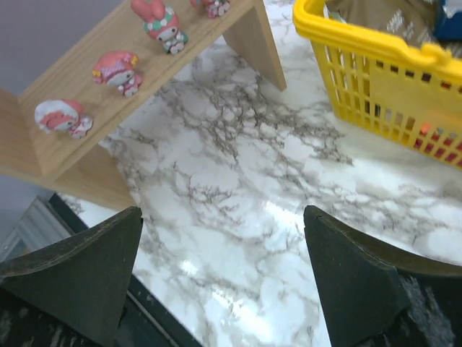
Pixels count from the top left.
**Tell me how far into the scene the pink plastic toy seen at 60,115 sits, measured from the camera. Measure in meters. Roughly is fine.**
0.35 meters

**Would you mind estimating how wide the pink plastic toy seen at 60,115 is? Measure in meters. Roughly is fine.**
0.04 meters

